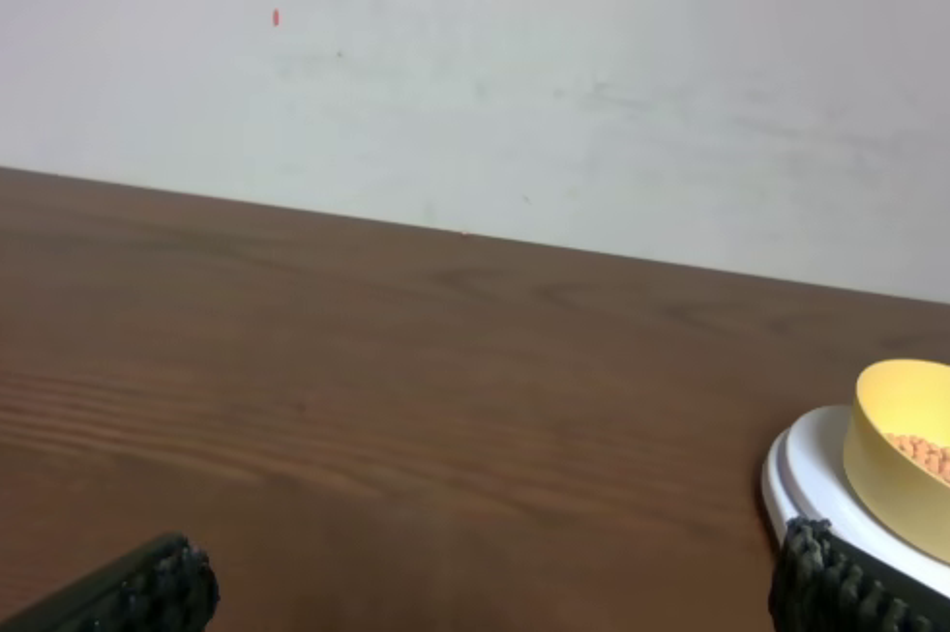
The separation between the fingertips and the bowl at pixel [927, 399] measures 34.0 cm.
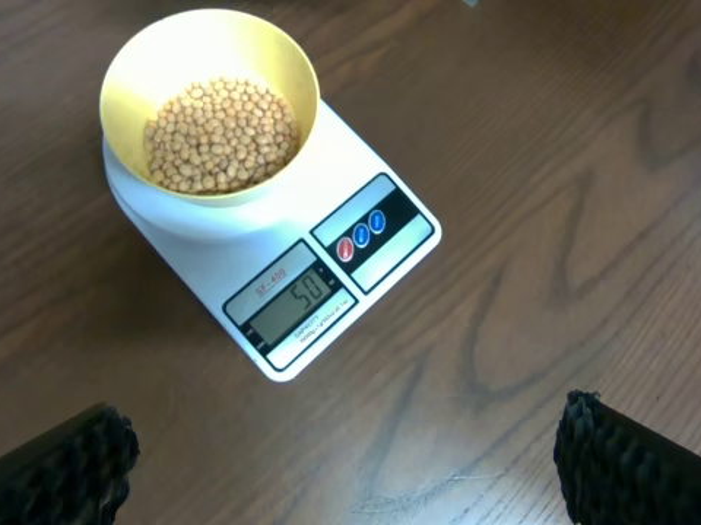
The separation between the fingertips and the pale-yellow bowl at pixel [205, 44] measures 27.1 cm.
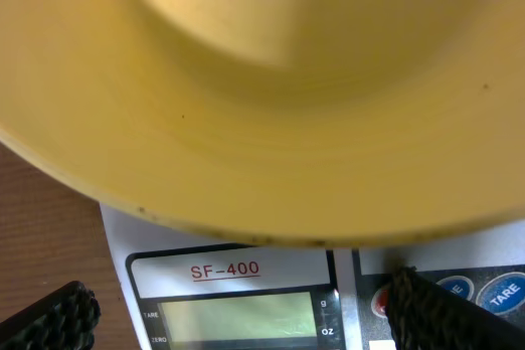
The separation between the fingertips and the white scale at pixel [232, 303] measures 1.4 cm.
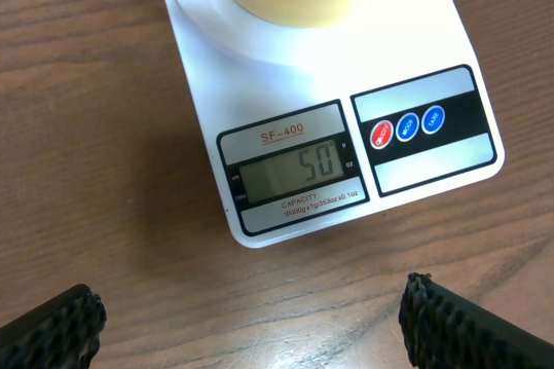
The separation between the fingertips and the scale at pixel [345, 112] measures 11.8 cm.
